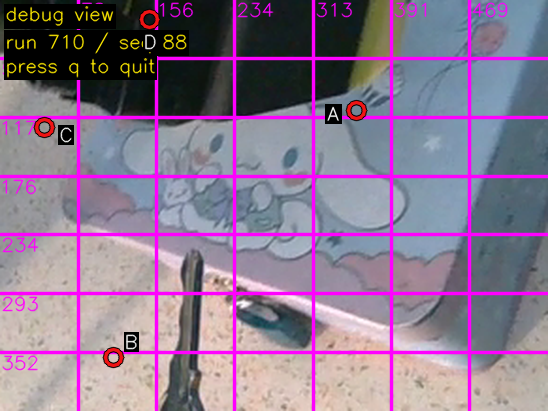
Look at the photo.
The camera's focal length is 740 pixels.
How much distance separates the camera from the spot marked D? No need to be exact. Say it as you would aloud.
Sixteen centimetres
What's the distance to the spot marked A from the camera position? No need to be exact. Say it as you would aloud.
Twenty-five centimetres
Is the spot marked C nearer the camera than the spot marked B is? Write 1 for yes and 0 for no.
0
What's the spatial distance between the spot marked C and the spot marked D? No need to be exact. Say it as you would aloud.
Thirty-three centimetres
